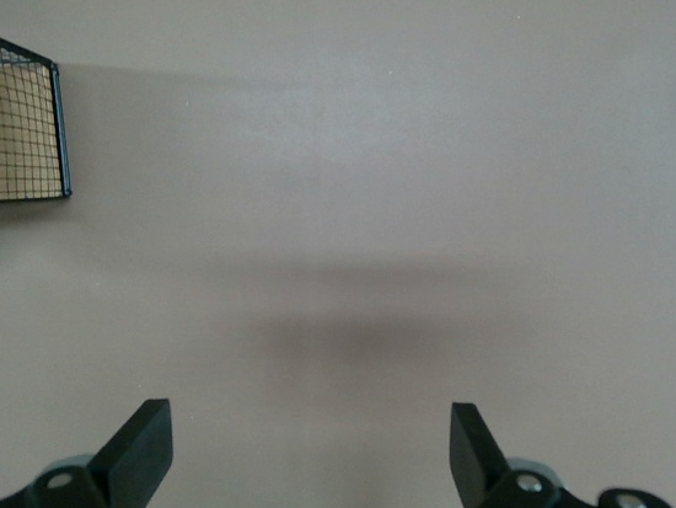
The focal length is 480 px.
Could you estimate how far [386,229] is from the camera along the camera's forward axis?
22.60 inches

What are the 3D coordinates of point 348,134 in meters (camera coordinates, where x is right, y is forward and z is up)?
(0.012, 0.558, 0.141)

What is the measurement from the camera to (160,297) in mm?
592

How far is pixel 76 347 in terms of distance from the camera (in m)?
0.604

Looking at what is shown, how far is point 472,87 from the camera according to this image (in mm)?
547

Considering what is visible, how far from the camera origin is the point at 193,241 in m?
0.581

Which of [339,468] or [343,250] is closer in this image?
[343,250]

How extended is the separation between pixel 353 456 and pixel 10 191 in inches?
20.90

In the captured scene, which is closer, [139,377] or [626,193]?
[626,193]

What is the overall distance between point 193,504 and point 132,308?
27.4 cm

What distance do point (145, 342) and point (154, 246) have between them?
0.122 m

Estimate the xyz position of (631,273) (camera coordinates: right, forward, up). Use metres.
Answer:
(0.363, 0.579, -0.024)

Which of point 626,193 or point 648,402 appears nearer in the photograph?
point 626,193

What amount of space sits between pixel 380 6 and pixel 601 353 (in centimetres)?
50.3

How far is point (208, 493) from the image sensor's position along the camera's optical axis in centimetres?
63.1

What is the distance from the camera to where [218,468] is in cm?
62.5

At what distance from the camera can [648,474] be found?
2.031 feet

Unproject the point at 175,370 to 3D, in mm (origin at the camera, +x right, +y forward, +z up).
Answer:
(-205, 606, -147)

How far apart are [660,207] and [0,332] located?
32.73 inches

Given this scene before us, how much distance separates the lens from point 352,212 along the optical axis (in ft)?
1.875

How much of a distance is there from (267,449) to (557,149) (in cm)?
52.0
